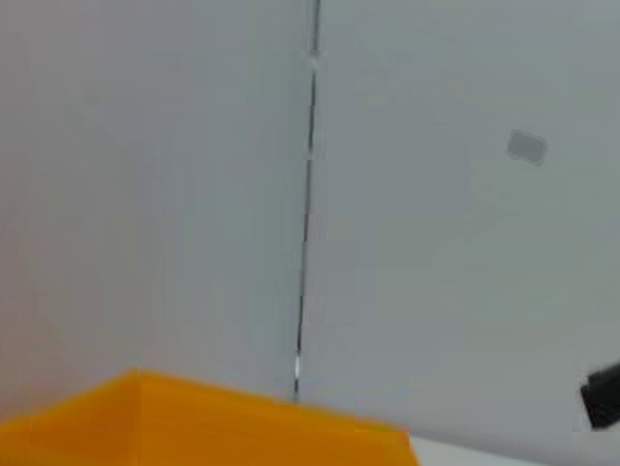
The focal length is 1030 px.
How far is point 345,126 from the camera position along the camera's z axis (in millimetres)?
891

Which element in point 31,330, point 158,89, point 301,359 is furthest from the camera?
point 301,359

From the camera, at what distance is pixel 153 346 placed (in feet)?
2.386

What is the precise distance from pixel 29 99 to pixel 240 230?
0.860 ft

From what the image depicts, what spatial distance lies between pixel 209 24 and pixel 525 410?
417 mm

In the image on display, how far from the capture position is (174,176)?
72.5cm

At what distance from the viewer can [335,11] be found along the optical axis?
0.874 m

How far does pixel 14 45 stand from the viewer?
572mm

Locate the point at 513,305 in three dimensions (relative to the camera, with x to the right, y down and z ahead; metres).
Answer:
(0.171, 0.061, 0.865)

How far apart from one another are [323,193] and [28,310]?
35.9 cm

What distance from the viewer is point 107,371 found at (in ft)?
2.242

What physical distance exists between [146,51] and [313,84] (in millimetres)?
243

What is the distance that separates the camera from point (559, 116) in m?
0.822

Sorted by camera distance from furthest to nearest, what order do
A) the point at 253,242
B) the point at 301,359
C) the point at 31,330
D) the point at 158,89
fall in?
the point at 301,359
the point at 253,242
the point at 158,89
the point at 31,330

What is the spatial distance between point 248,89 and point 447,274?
235 millimetres

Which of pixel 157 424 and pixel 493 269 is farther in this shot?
pixel 493 269

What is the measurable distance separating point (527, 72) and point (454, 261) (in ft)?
0.560

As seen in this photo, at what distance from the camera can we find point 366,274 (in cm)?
91.0

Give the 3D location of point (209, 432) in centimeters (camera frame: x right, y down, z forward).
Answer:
(-5.9, 11.8, 62.1)

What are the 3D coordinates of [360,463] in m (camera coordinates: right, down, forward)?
(0.028, 0.127, 0.578)

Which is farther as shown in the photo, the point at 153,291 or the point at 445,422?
the point at 445,422

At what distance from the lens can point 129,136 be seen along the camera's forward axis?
675mm
